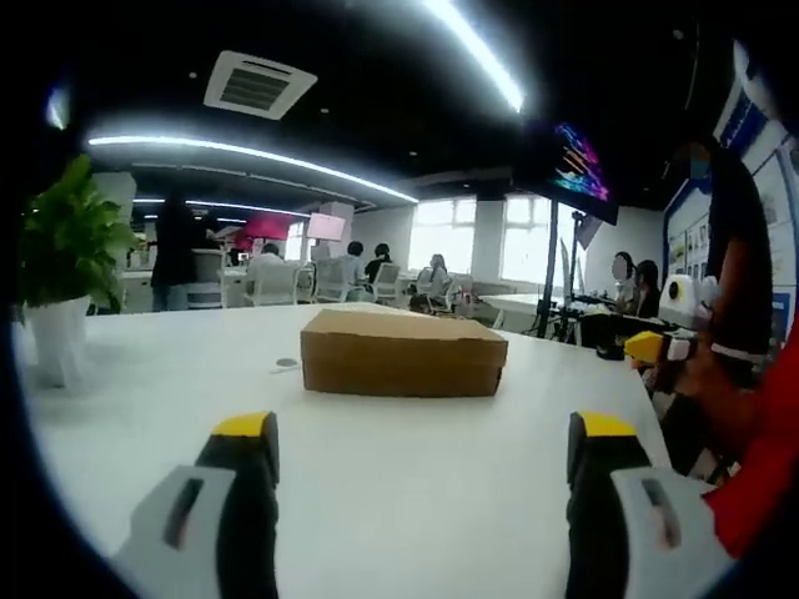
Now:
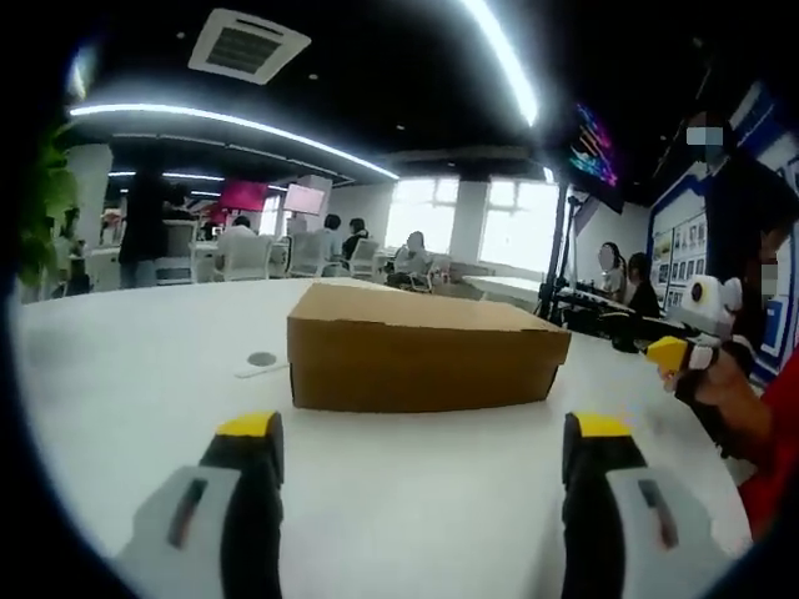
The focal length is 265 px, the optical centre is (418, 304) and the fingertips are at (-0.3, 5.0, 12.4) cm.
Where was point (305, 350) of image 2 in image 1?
[315, 355]
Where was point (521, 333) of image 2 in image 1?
[458, 341]
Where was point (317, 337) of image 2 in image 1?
[320, 344]
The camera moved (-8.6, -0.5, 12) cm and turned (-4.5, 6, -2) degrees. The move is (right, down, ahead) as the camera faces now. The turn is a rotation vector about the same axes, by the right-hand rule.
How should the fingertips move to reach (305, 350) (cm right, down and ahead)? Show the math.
Same point in image 1: (315, 355)
Lens distortion: too large to triangulate
Estimated depth ≈ 20.4 cm
Right of the camera ≈ -9.4 cm
Down from the camera ≈ 3.8 cm
From the fingertips = (right, down, depth) − fingertips = (-9.4, 3.8, 20.4) − (-0.3, 5.0, 12.4) = (-9.1, -1.2, 8.0) cm
Between the fingers? no
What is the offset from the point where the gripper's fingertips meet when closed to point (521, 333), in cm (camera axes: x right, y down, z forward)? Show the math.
Same point in image 1: (458, 341)
Lens distortion: small
With the camera's turn undone = (458, 341) rotated by (4.5, -6, 2) degrees = (429, 321)
Parallax in x = 429 − 521 = -92 px
Pixels from centre = 429 − 418 = 11 px
Depth = (focal length × move right − pixels from centre × move ahead) / parallax = (265 × (-8.6) − 11 × 12) / (-92) = (-2279 − 132) / (-92) = -2411 / (-92) = 26.2 cm
Right of the camera ≈ 10.8 cm
Down from the camera ≈ 3.1 cm
From the fingertips = (right, down, depth) − fingertips = (10.8, 3.1, 26.2) − (-0.3, 5.0, 12.4) = (11.1, -1.9, 13.8) cm
Between the fingers? no
